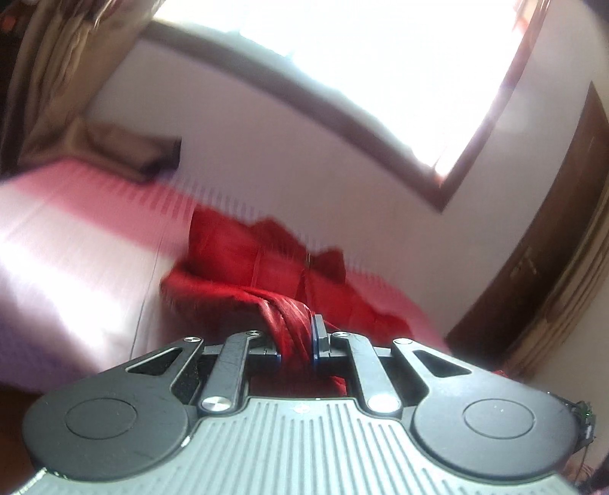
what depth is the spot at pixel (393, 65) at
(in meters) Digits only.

0.741

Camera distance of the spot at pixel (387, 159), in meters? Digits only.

0.789

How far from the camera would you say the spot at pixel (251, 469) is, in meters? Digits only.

0.042

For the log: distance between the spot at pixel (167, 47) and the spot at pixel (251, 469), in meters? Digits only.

0.915

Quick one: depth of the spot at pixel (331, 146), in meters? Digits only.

0.761

